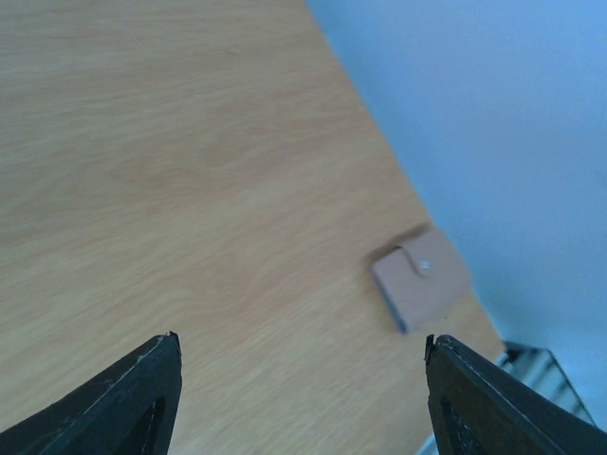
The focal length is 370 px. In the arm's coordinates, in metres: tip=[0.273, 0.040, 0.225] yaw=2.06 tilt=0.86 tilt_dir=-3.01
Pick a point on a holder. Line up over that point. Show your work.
Holder: pixel (420, 277)
Spot straight below the gripper: (195, 355)
Offset right in the image ≈ 0.212 m
Offset up in the image ≈ 0.077 m
Image right, in the arm's axes = (cos(yaw), sin(yaw)) = (cos(2.06), sin(2.06)) = (-0.470, 0.883)
Image up, in the arm's axes = (-sin(yaw), cos(yaw)) = (-0.883, -0.470)
Move = offset right × image right + offset up × image up = 0.212 × (-0.470, 0.883) + 0.077 × (-0.883, -0.470) = (-0.168, 0.151) m
Goal = tip + move = (0.273, 0.040) + (-0.168, 0.151) = (0.105, 0.191) m
Length of the move = √((-0.168)² + 0.151²) = 0.226 m
Lined up already (within 0.02 m)? 0.226 ≥ 0.02, so no
